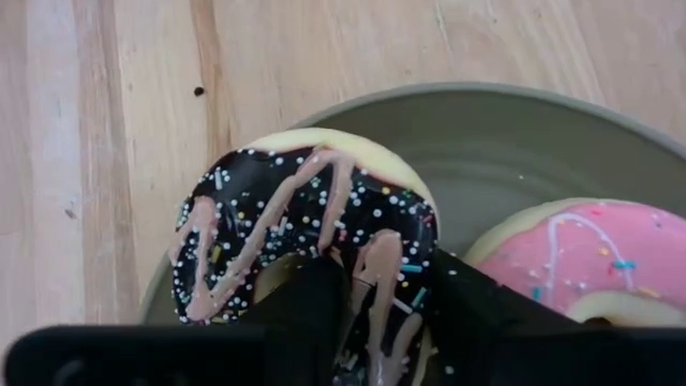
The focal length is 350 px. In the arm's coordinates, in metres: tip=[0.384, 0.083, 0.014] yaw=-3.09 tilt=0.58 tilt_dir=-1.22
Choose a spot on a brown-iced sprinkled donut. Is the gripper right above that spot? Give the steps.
Brown-iced sprinkled donut: at (289, 214)
Going straight down, the gripper lands at: (378, 254)
Offset right in the picture: about -0.019 m
Offset up in the picture: about 0.009 m
Picture right, in the arm's axes = (cos(yaw), sin(yaw)) = (cos(-3.09), sin(-3.09)) = (-0.999, -0.052)
Picture up, in the arm's axes = (-sin(yaw), cos(yaw)) = (0.052, -0.999)
Move = offset right * picture right + offset up * picture up = -0.019 * (-0.999, -0.052) + 0.009 * (0.052, -0.999) = (0.019, -0.008) m
New position = tip + move = (0.384, 0.083) + (0.019, -0.008) = (0.403, 0.075) m
Distance to move = sqrt(0.019^2 + (-0.008)^2) = 0.021 m
Lined up (within 0.02 m)? 0.021 >= 0.02, so no
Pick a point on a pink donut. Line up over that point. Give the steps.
Pink donut: at (567, 257)
Going straight down, the gripper lands at: (378, 254)
Offset right in the picture: about 0.042 m
Offset up in the picture: about -0.001 m
Picture right, in the arm's axes = (cos(yaw), sin(yaw)) = (cos(-3.09), sin(-3.09)) = (-0.999, -0.052)
Picture up, in the arm's axes = (-sin(yaw), cos(yaw)) = (0.052, -0.999)
Move = offset right * picture right + offset up * picture up = 0.042 * (-0.999, -0.052) + (-0.001) * (0.052, -0.999) = (-0.042, -0.001) m
New position = tip + move = (0.384, 0.083) + (-0.042, -0.001) = (0.342, 0.082) m
Distance to move = sqrt((-0.042)^2 + (-0.001)^2) = 0.042 m
Lined up already (within 0.02 m)? 0.042 >= 0.02, so no
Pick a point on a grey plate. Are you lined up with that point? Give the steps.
Grey plate: at (504, 150)
Going straight down, the gripper lands at: (378, 254)
Offset right in the picture: about 0.041 m
Offset up in the picture: about 0.034 m
Picture right, in the arm's axes = (cos(yaw), sin(yaw)) = (cos(-3.09), sin(-3.09)) = (-0.999, -0.052)
Picture up, in the arm's axes = (-sin(yaw), cos(yaw)) = (0.052, -0.999)
Move = offset right * picture right + offset up * picture up = 0.041 * (-0.999, -0.052) + 0.034 * (0.052, -0.999) = (-0.039, -0.036) m
New position = tip + move = (0.384, 0.083) + (-0.039, -0.036) = (0.345, 0.047) m
Distance to move = sqrt((-0.039)^2 + (-0.036)^2) = 0.053 m
Lined up (within 0.02 m)? 0.053 >= 0.02, so no
